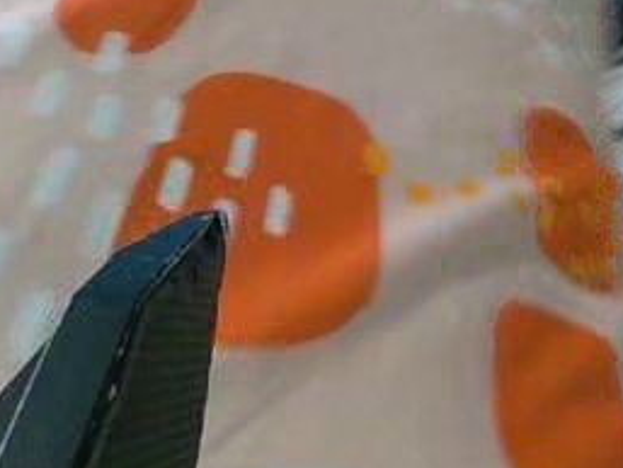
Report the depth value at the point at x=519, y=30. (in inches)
Approximately 12.2 inches.
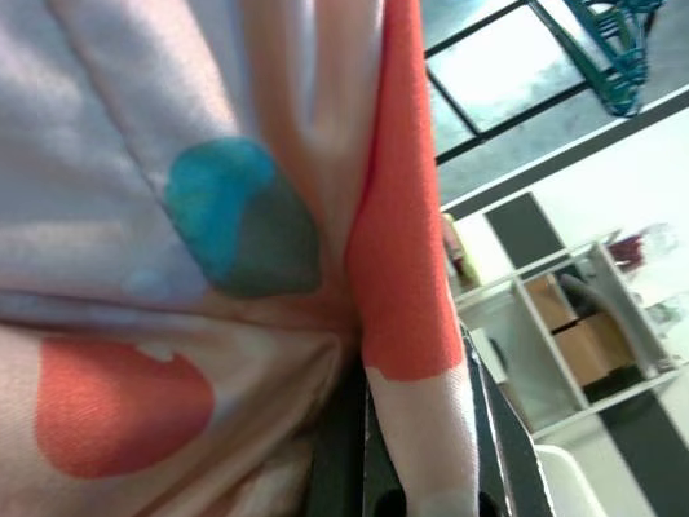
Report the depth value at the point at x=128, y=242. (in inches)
Approximately 2.8 inches.
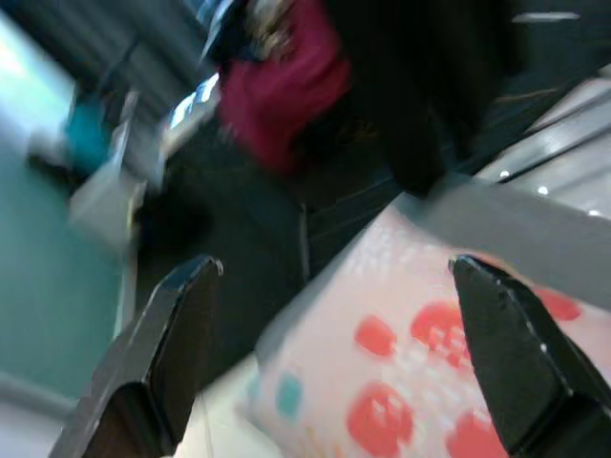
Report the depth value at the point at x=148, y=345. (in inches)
Approximately 2.9 inches.
